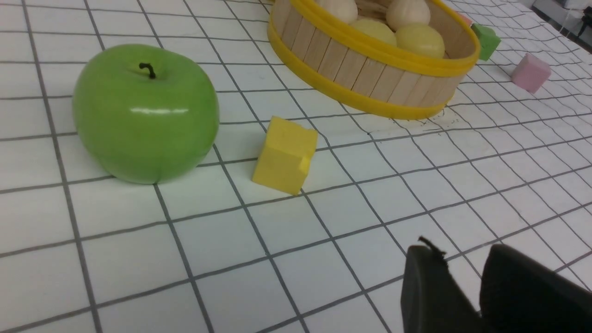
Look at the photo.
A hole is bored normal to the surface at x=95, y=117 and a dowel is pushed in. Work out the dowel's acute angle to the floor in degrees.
20
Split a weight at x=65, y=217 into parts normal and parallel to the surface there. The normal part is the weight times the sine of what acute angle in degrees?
90
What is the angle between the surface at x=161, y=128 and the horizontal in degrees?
63
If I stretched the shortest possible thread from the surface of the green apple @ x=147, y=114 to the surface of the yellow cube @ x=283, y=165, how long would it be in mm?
33
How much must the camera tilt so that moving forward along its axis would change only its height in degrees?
49
